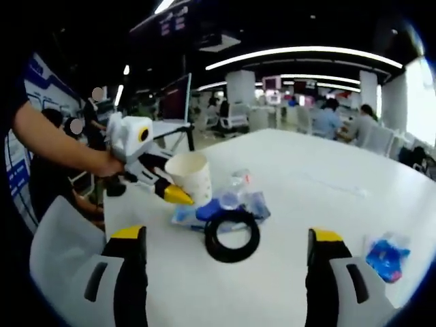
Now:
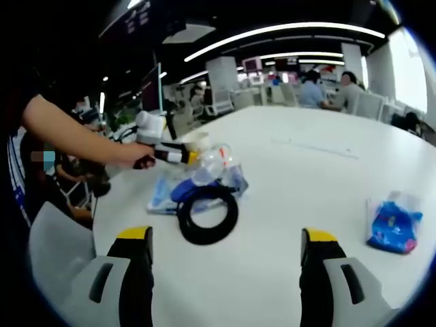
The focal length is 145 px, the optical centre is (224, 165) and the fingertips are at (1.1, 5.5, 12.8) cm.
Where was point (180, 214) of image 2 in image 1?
[207, 232]
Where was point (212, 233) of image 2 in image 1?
[235, 253]
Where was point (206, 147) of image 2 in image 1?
[226, 167]
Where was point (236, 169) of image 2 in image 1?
[258, 196]
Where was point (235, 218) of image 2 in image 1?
[256, 242]
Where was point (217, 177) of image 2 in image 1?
[242, 203]
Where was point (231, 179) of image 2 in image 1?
[254, 206]
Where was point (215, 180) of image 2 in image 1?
[240, 206]
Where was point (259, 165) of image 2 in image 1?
[278, 194]
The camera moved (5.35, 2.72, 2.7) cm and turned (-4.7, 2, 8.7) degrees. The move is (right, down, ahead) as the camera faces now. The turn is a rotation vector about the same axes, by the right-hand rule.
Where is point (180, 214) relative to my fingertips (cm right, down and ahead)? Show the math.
In image 1: (207, 232)
Lens distortion: too large to triangulate
Depth by eye ≈ 23.2 cm
Right of the camera ≈ -7.5 cm
Down from the camera ≈ 8.4 cm
From the fingertips = (right, down, depth) - fingertips = (-7.5, 8.4, 23.2) - (1.1, 5.5, 12.8) = (-8.6, 2.9, 10.4) cm
Would closing now pinch that exact spot? no
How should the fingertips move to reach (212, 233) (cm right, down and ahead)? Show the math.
In image 1: (235, 253)
Lens distortion: too large to triangulate
Depth by eye ≈ 20.0 cm
Right of the camera ≈ -1.7 cm
Down from the camera ≈ 10.2 cm
From the fingertips = (right, down, depth) - fingertips = (-1.7, 10.2, 20.0) - (1.1, 5.5, 12.8) = (-2.8, 4.7, 7.2) cm
Would closing now pinch that exact spot? no
